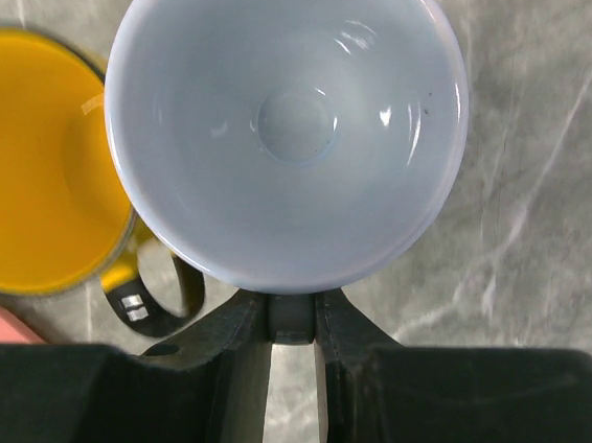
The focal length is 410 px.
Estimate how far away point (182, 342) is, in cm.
7.9
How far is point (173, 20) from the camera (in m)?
0.10
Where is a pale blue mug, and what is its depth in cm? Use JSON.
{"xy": [290, 122], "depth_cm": 13.3}
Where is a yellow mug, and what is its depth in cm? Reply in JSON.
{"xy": [28, 164], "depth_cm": 18.1}
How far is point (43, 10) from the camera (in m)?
0.21
